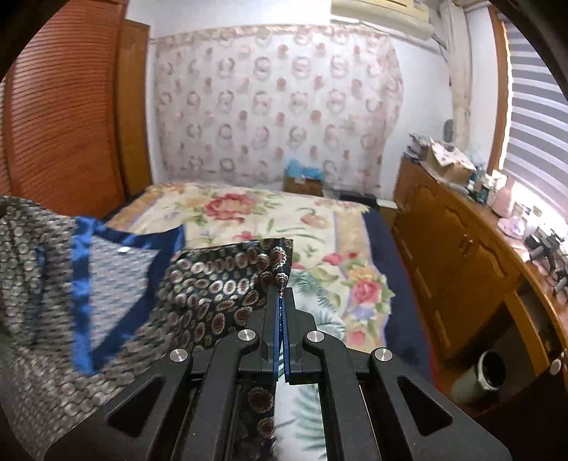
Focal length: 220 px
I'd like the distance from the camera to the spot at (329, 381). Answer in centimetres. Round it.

About 5 centimetres.

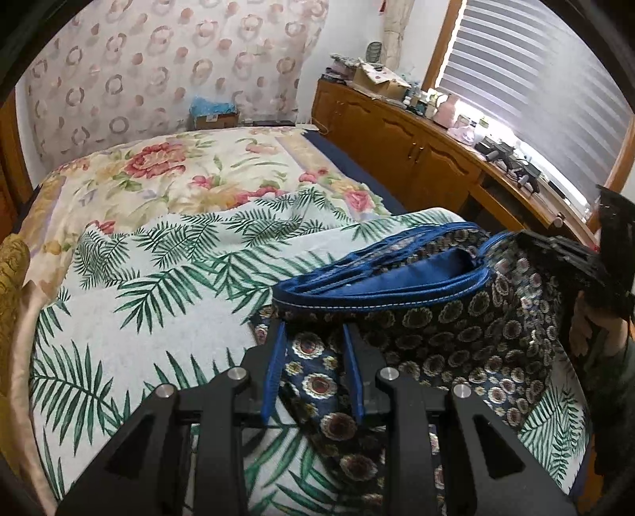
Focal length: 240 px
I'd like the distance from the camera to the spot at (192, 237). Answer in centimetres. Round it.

About 48 centimetres.

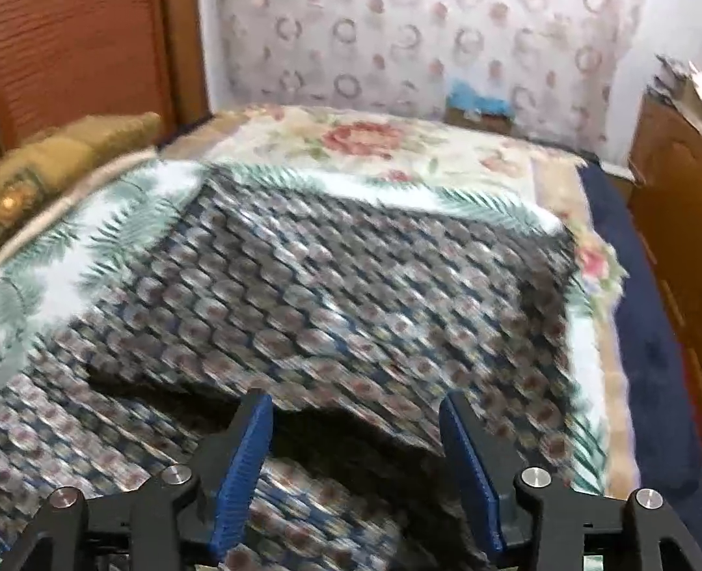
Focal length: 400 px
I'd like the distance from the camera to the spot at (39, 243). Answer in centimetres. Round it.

About 35 centimetres.

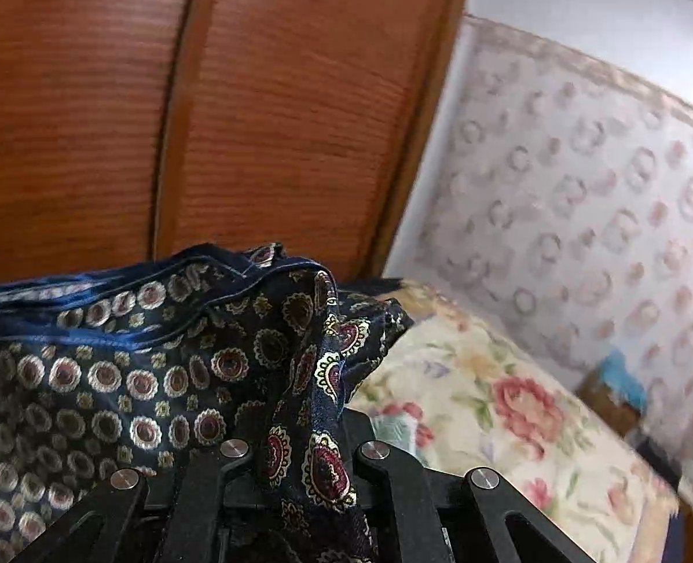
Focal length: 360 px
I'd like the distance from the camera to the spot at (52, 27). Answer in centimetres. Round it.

About 34 centimetres.

